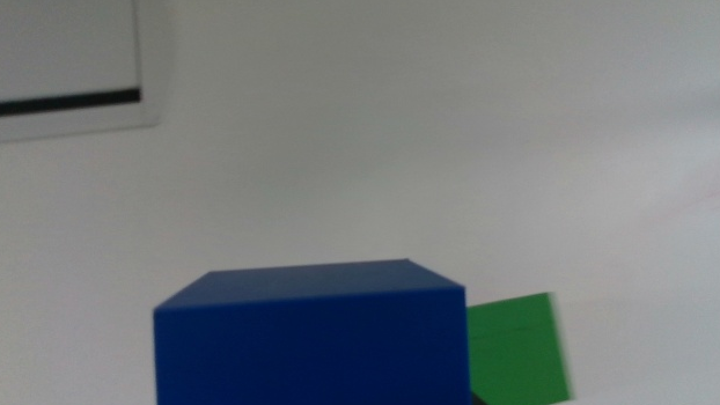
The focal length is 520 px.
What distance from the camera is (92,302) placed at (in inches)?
12.95

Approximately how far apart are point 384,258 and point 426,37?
0.482ft

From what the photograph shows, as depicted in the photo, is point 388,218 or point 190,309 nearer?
point 190,309

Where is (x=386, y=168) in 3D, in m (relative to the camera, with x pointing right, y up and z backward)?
(0.017, 0.022, -0.335)

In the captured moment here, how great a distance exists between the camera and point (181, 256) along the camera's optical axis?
13.03 inches

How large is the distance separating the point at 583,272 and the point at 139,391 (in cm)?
28.4

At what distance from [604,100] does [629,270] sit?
10.9 cm

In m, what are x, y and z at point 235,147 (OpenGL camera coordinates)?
(-0.080, 0.035, -0.338)

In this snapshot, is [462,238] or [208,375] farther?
[462,238]

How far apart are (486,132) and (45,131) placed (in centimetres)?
28.1

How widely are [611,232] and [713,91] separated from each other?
0.11 m

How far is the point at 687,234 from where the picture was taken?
0.33 meters

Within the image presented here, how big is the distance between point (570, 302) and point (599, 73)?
14.8 cm

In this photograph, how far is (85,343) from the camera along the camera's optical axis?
32.7cm

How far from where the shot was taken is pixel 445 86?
0.34 meters

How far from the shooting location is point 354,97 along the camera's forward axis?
34.0 centimetres

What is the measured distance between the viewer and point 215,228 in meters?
0.33

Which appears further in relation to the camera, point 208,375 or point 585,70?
point 585,70

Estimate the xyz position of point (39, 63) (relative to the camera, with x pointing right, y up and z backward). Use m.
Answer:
(-0.207, 0.090, -0.344)

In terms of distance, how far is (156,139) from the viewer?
0.34 metres

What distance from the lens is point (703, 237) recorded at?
0.33m
